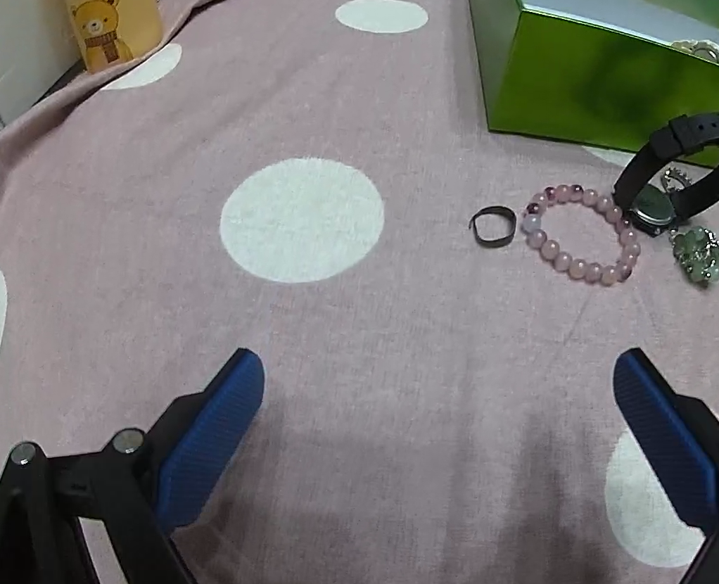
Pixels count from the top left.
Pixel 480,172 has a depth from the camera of 8 in.
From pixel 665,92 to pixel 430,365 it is 7 in.
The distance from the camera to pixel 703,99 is 6 in.
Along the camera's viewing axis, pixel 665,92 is 6 in out.
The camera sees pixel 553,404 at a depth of 6 in.
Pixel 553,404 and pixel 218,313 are 5 in apart.
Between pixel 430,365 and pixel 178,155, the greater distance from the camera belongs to pixel 178,155.
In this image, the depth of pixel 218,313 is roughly 6 in.
